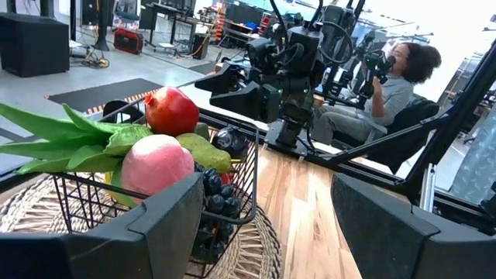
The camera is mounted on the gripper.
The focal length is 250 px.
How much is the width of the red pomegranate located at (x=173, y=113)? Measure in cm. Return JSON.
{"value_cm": 7}

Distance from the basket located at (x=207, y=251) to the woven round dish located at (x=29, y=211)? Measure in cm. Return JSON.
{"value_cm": 25}

